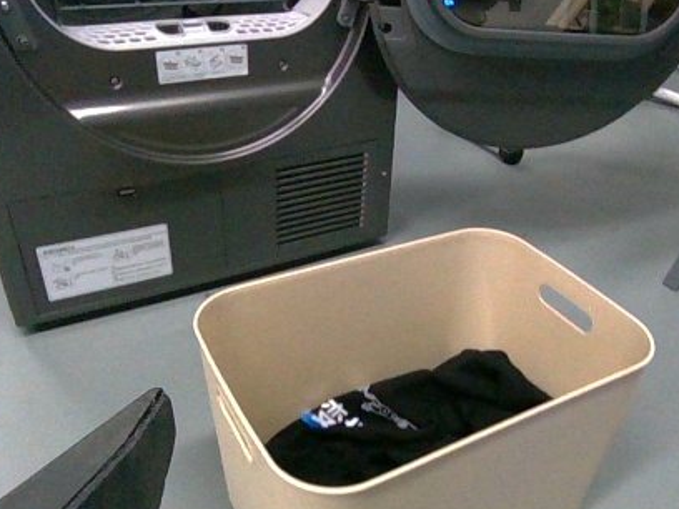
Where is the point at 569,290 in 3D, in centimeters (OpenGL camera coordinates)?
(24.3, -3.8, -68.7)

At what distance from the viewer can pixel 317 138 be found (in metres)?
1.042

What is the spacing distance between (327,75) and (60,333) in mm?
549

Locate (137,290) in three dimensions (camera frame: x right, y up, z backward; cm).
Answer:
(-30.5, -5.5, -102.0)

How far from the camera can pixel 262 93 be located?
0.982 metres

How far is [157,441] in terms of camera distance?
0.094m

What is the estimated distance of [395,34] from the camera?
37.76 inches

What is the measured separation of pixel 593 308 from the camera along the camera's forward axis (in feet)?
2.165

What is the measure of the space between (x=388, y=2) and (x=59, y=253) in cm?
58.6

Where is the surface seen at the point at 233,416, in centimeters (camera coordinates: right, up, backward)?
(-8.6, -13.3, -54.0)

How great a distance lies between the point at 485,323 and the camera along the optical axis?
837mm

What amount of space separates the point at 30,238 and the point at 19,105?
178 millimetres

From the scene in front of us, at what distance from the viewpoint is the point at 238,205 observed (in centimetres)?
103.2

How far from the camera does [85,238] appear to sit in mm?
957

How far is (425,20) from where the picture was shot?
94.3cm

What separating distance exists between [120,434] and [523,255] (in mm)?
708

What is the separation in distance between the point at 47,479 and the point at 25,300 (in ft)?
3.176
